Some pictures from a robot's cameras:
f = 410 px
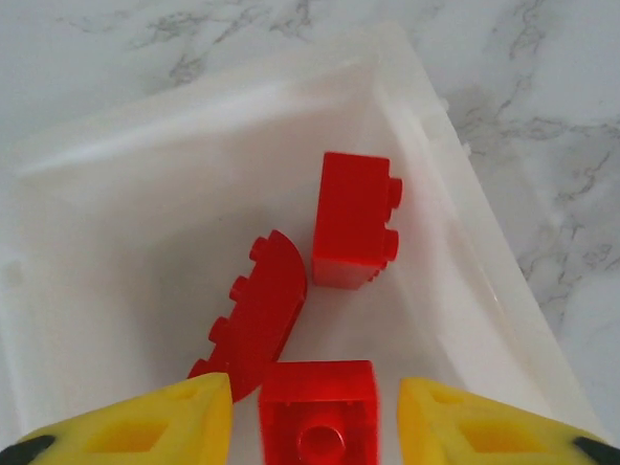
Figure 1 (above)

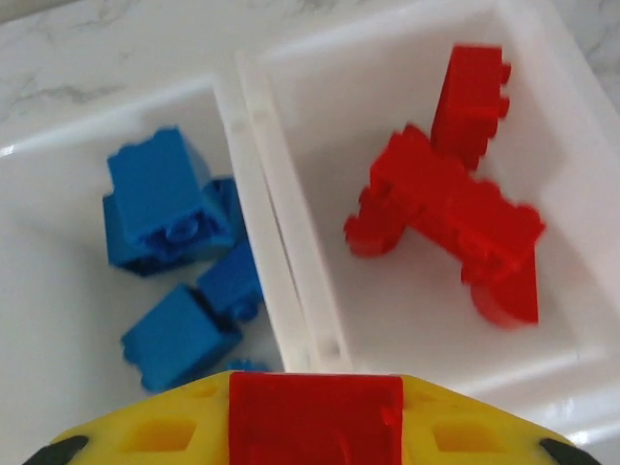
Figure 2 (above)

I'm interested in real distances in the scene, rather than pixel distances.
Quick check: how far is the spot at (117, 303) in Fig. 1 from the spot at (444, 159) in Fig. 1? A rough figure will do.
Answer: about 112 mm
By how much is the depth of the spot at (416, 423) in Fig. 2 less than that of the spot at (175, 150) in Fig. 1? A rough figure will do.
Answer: 49 mm
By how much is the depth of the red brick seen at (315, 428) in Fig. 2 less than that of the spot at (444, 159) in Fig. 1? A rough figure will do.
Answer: 38 mm
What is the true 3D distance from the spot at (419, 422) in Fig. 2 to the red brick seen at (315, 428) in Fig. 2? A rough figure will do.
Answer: about 17 mm
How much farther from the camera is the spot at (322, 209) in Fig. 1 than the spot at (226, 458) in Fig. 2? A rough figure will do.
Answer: 56 mm
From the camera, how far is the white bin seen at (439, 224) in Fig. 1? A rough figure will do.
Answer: about 109 mm
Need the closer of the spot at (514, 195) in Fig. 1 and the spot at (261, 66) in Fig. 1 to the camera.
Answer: the spot at (261, 66) in Fig. 1
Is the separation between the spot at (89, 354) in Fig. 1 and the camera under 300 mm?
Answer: yes
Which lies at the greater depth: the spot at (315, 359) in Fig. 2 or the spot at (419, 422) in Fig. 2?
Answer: the spot at (315, 359) in Fig. 2
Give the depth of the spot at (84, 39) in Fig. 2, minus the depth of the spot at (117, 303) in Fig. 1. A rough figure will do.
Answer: 159 mm
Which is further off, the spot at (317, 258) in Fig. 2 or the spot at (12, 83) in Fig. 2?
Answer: the spot at (12, 83) in Fig. 2
